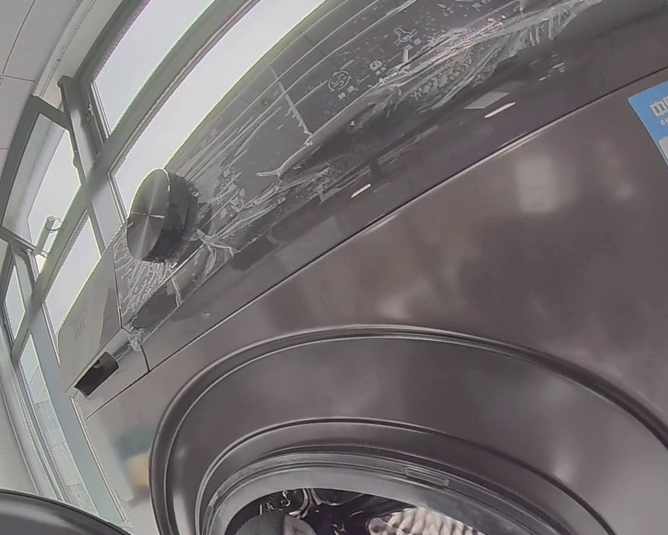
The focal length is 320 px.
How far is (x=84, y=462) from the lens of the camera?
5.388 feet

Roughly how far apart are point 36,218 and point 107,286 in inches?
110.39

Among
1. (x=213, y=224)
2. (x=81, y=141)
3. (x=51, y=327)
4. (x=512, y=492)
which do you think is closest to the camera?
(x=512, y=492)

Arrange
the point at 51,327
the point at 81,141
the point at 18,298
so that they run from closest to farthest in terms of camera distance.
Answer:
1. the point at 81,141
2. the point at 51,327
3. the point at 18,298

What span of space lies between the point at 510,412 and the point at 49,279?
281.6 cm

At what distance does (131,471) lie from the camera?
240mm

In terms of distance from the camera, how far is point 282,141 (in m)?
0.152

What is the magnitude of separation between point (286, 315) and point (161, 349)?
109 mm

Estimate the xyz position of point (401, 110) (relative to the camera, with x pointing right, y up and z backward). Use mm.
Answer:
(28, 64, -129)

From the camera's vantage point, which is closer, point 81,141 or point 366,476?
point 366,476

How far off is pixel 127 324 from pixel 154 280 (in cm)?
5.1

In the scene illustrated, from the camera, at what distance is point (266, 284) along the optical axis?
0.161 metres

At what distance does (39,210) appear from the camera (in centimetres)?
190.7

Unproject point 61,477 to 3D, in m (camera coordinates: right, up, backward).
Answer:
(-2.783, -2.042, -2.038)

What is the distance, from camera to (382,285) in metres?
0.139

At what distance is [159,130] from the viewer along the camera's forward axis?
138.3cm

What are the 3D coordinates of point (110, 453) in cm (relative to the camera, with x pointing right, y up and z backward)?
(-24.5, -19.7, -25.7)

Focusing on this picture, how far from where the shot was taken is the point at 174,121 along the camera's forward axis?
1.341 meters

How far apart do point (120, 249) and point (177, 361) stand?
110 mm

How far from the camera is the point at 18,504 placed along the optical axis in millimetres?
145

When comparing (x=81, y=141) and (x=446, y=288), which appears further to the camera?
(x=81, y=141)

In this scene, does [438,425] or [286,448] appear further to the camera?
[286,448]

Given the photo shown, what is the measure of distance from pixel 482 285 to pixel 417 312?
0.028 meters
